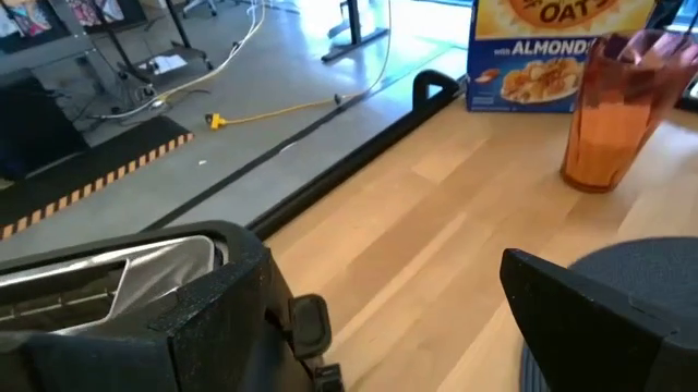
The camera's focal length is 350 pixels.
From where the picture was taken, the translucent orange cup at (613, 120) is about one foot away.
From the viewpoint of this photo, the surface at (445, 26) is ten feet away.
Comparing the surface at (275, 95) and the surface at (675, 82), the more distant object is the surface at (275, 95).
Between the surface at (72, 163) and the surface at (297, 198), the nearer to the camera turns out to be the surface at (297, 198).
The actual distance between the surface at (297, 198) and the translucent orange cup at (613, 120) is close to one foot.
Between the surface at (675, 82) and the surface at (445, 26), the distance is eleven feet.
Relative to the camera, the surface at (316, 134) is deeper than the surface at (588, 60) by six feet.
